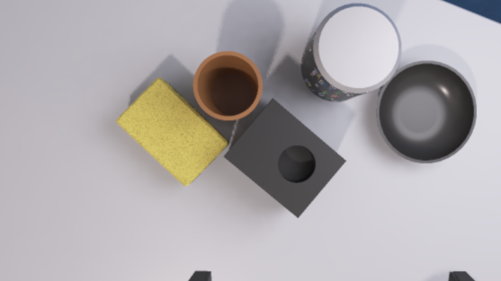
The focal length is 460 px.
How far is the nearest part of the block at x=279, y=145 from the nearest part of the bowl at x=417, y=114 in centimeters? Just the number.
5
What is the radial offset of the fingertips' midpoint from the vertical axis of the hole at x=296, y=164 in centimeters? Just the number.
2
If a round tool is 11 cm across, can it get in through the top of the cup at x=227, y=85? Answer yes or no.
No
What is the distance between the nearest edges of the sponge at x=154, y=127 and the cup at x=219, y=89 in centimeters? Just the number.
1
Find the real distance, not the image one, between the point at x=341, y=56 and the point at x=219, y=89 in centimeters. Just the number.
15
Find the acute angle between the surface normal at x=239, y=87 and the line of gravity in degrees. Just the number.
0
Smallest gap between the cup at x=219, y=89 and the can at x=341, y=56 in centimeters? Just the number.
5
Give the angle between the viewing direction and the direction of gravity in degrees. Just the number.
1
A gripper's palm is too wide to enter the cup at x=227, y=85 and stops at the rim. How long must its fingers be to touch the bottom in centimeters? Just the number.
9
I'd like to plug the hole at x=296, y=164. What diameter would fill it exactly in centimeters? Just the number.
3
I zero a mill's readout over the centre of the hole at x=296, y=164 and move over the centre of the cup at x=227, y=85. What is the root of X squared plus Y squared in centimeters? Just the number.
9
